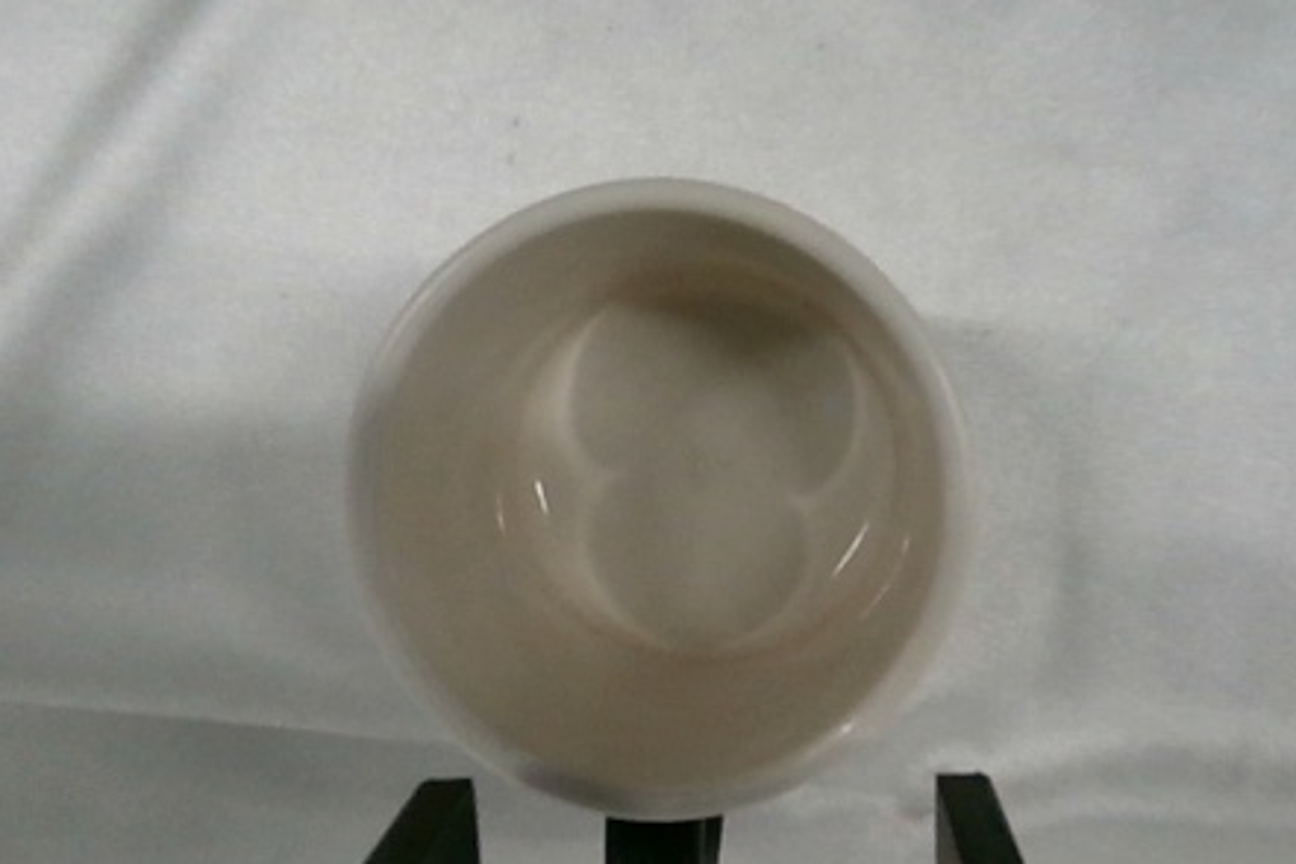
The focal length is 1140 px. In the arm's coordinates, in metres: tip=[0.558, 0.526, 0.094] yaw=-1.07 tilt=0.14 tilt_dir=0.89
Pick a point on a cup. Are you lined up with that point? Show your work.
Cup: pixel (662, 504)
Going straight down, the gripper lands at: (717, 789)
Gap right in the image ~ -0.018 m
Gap up in the image ~ 0.040 m
Image right, in the arm's axes = (cos(yaw), sin(yaw)) = (cos(-1.07), sin(-1.07)) = (0.480, -0.877)
Image up, in the arm's axes = (-sin(yaw), cos(yaw)) = (0.877, 0.480)
Move = gap right * image right + gap up * image up = -0.018 * (0.480, -0.877) + 0.040 * (0.877, 0.480) = (0.026, 0.035) m
Goal = tip + move = (0.558, 0.526) + (0.026, 0.035) = (0.584, 0.561) m
Distance to move = sqrt(0.026**2 + 0.035**2) = 0.044 m
Lined up (within 0.02 m)? 0.044 >= 0.02, so no
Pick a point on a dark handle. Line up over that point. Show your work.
Dark handle: pixel (662, 862)
Going straight down, the gripper lands at: (717, 789)
Gap right in the image ~ -0.010 m
Gap up in the image ~ -0.014 m
Image right, in the arm's axes = (cos(yaw), sin(yaw)) = (cos(-1.07), sin(-1.07)) = (0.480, -0.877)
Image up, in the arm's axes = (-sin(yaw), cos(yaw)) = (0.877, 0.480)
Move = gap right * image right + gap up * image up = -0.010 * (0.480, -0.877) + (-0.014) * (0.877, 0.480) = (-0.017, 0.002) m
Goal = tip + move = (0.558, 0.526) + (-0.017, 0.002) = (0.541, 0.528) m
Distance to move = sqrt((-0.017)**2 + 0.002**2) = 0.017 m
Lined up before the move (within 0.02 m)? 0.017 < 0.02, so yes
